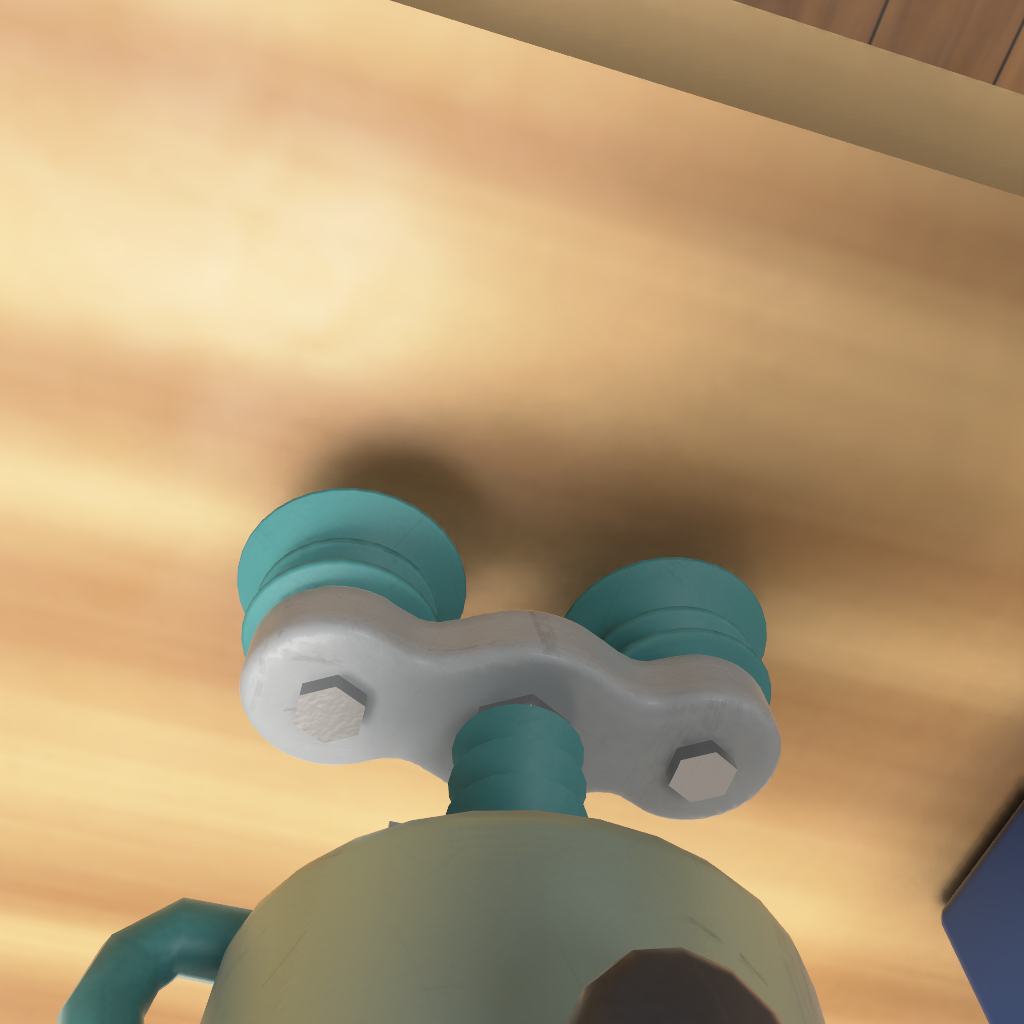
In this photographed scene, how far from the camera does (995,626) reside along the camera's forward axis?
15.0cm

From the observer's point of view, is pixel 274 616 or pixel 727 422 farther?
pixel 727 422

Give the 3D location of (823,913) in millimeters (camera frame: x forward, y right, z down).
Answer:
(184, 65, 84)

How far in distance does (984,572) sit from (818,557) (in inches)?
1.10

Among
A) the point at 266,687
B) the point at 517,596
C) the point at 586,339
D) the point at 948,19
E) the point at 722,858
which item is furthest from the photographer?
the point at 948,19

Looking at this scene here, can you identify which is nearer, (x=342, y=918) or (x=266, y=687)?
(x=342, y=918)

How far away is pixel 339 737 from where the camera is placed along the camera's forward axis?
4.19 inches

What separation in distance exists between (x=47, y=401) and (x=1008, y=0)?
106.2 cm

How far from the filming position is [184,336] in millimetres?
129

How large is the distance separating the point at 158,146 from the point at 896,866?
0.183 metres

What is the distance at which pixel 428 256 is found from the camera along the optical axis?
123 millimetres

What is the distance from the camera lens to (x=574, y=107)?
114mm

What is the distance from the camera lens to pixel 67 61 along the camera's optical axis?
11.2cm

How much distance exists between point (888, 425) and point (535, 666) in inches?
2.71

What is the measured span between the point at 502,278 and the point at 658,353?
25mm

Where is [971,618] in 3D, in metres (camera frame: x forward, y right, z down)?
(0.149, 0.078, 0.018)

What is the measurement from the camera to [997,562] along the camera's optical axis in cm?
14.4

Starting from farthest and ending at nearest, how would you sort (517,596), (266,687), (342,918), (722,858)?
(722,858) > (517,596) > (266,687) > (342,918)

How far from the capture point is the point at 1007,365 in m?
0.129

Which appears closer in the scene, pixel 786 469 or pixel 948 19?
pixel 786 469

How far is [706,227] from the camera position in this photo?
0.396 feet

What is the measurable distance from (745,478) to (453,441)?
0.151 ft

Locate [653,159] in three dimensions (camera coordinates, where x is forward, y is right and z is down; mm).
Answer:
(117, 19, -47)
